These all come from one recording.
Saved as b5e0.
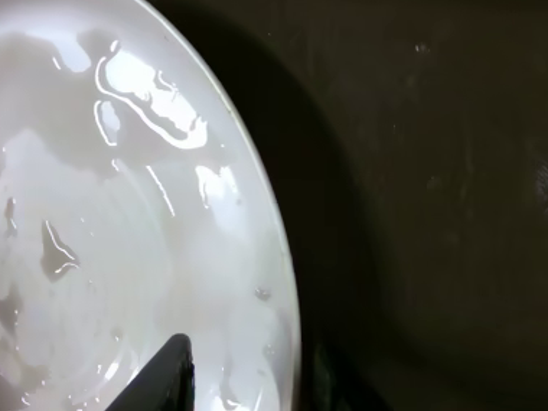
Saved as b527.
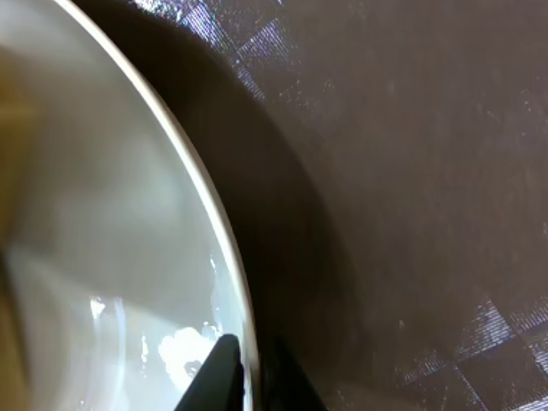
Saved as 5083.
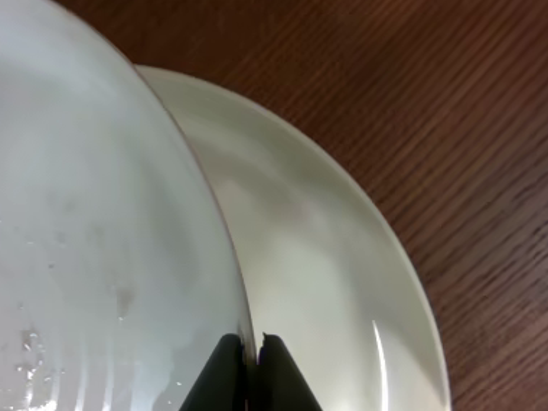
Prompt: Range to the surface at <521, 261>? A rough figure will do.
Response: 14 centimeters

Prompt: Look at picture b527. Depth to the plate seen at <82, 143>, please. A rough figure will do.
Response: 10 centimeters

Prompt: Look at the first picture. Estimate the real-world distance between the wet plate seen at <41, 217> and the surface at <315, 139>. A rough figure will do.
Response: 9 centimeters

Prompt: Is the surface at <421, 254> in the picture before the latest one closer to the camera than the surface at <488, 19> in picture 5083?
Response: yes

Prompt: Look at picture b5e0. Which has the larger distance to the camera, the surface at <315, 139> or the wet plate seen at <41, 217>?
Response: the wet plate seen at <41, 217>

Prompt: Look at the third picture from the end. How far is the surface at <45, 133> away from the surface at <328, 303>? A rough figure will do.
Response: 9 centimeters

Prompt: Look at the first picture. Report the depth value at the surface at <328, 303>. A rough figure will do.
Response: 11 centimeters

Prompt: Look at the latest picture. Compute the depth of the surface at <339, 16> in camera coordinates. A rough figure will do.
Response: 14 centimeters

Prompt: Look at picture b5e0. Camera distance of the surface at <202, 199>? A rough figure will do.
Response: 11 centimeters

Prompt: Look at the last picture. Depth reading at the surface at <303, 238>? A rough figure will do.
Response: 14 centimeters

